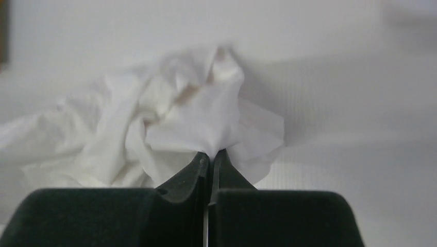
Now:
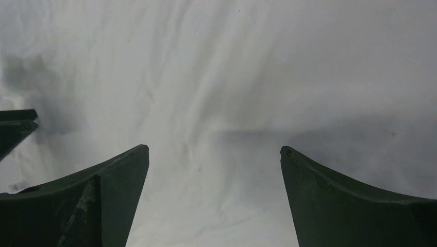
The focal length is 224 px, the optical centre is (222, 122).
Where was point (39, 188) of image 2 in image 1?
on the gripper
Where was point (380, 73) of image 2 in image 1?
[316, 119]
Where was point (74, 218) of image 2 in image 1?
on the gripper
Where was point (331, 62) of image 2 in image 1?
[293, 113]
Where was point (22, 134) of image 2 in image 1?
moved
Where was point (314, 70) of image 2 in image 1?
[285, 117]
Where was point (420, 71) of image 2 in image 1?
[331, 118]
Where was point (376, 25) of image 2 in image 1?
[312, 97]
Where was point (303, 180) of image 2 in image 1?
on the gripper
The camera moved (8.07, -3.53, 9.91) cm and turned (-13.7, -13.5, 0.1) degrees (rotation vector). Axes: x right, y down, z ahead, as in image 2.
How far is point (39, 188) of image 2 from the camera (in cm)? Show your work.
Same point in image 1: it moves with the camera, so can't triangulate
Depth by eye ~ 7.7 cm
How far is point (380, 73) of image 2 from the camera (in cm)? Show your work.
Same point in image 1: (316, 119)
Lens distortion: small
Corrected for the turn = (316, 119) rotated by (13.7, 13.5, -0.1) degrees = (392, 59)
Parallax in y = 59 - 73 = -14 px
Pixels from centre = 59 - 122 = -63 px
Depth = (focal length * move down - pixels from centre * move ahead) / parallax = (224 * (-3.53) - (-63) * 9.91) / (-14) = (-790.72 - (-624.33)) / (-14) = -166.39 / (-14) = 11.9 cm
